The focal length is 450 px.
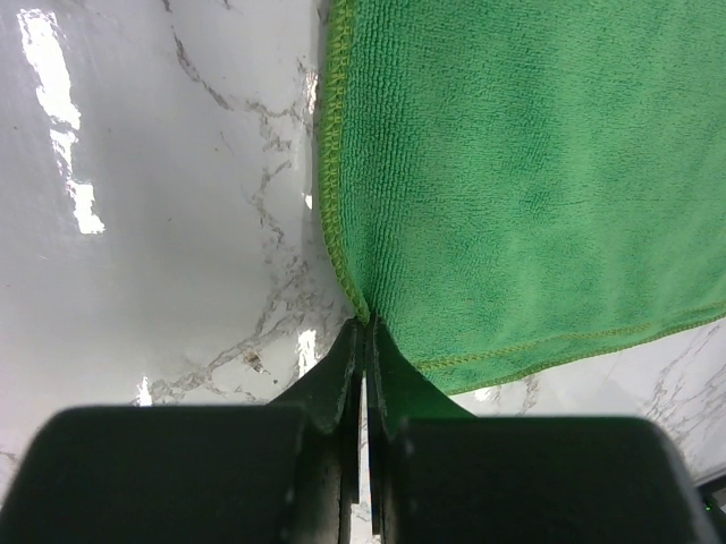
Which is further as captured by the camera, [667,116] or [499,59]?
[667,116]

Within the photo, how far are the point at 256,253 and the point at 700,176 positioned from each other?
0.172 m

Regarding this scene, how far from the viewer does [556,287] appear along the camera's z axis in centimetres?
17.5

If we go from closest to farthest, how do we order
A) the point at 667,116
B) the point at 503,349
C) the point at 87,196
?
the point at 87,196 < the point at 667,116 < the point at 503,349

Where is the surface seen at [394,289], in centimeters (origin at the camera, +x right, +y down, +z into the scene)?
(0.8, 0.5, 14.7)

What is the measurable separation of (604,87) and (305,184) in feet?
0.314

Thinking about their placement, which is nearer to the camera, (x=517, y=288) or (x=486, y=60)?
(x=486, y=60)

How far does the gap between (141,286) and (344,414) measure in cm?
7.6

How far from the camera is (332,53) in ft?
0.342

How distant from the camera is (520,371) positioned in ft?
0.673

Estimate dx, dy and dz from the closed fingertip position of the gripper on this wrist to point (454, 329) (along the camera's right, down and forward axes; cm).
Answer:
(3.3, 0.2, 1.8)

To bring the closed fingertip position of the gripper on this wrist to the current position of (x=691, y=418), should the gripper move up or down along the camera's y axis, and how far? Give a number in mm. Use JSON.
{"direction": "down", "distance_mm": 100}

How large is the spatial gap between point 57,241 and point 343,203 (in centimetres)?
7.2

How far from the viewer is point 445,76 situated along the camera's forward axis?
116mm

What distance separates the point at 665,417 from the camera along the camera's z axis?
0.333 m

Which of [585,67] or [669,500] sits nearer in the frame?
[669,500]

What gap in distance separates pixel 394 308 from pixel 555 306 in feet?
0.243

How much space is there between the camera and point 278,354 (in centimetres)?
15.2

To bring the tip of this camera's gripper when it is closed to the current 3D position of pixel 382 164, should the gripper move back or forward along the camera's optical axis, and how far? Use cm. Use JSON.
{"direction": "back", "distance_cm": 2.5}

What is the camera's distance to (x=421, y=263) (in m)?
0.146

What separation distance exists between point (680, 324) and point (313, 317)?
8.10 inches

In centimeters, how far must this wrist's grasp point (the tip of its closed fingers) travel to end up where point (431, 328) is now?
2.8

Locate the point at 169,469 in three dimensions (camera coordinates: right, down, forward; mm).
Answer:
(-14, 14, 31)

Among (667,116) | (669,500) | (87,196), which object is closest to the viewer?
(669,500)

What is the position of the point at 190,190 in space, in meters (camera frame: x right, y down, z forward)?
(-0.045, -0.021, 0.112)

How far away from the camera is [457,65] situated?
11.5cm

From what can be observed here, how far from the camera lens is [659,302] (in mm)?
210
